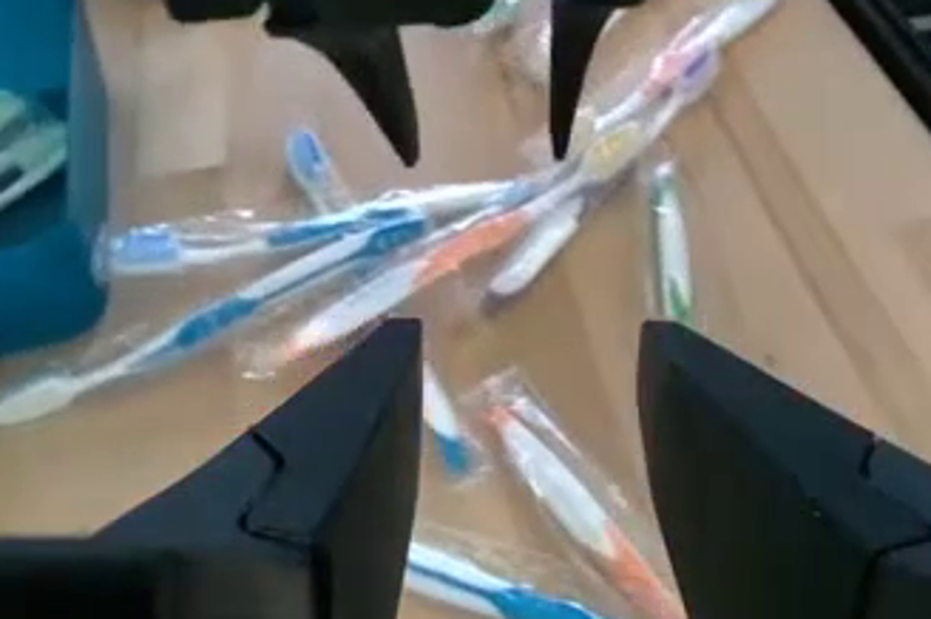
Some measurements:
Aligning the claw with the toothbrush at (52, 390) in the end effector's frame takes 0.166 metres to the left and 0.140 metres down.
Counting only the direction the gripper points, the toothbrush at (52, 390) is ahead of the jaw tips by 0.219 metres.
